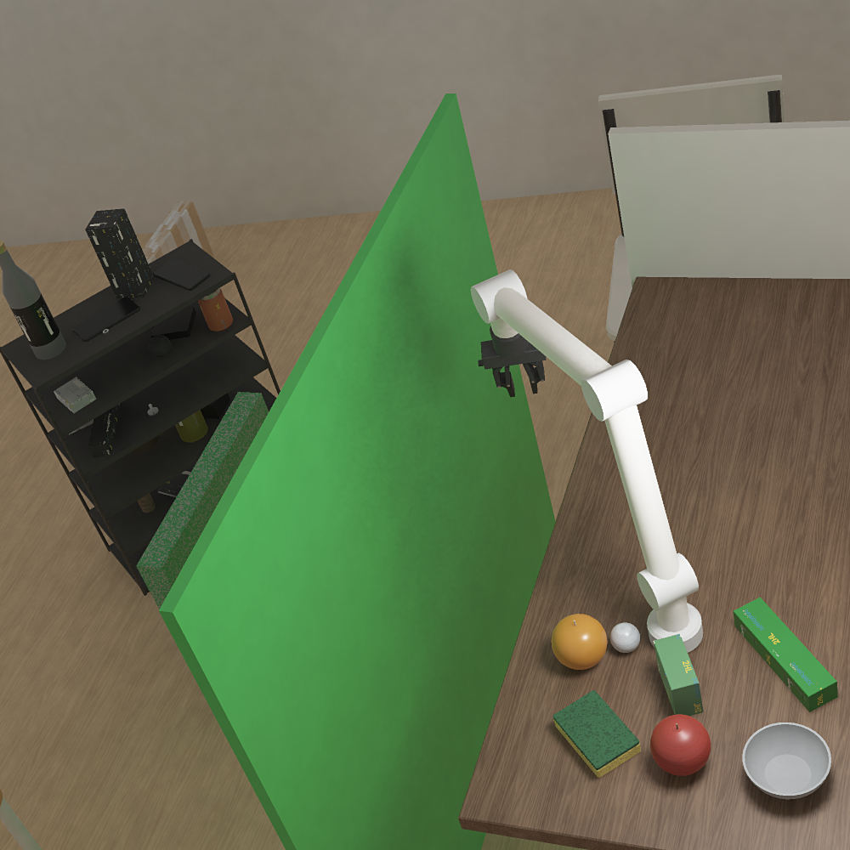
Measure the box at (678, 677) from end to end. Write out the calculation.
Actual size ~ 10.9 cm
Edges: (664, 637), (692, 714)
Size in pixels = sqrt((692 - 664)**2 + (714 - 637)**2) = 82 px
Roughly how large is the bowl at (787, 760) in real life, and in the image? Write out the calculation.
Actual size ~ 10.9 cm
Edges: (743, 760), (830, 760)
Size in pixels = 830 - 743 = 87 px
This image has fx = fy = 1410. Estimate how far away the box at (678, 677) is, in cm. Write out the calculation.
Distance from the camera = focal length * actual size / size in pixels = 1410 * 10.9 / 82 = 187.4 cm
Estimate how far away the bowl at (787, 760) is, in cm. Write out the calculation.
Distance from the camera = focal length * actual size / size in pixels = 1410 * 10.9 / 87 = 176.7 cm
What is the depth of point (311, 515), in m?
2.07
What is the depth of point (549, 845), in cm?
284.5
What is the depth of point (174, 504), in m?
3.08
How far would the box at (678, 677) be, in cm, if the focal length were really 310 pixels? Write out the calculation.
Distance from the camera = focal length * actual size / size in pixels = 310 * 10.9 / 82 = 41.2 cm
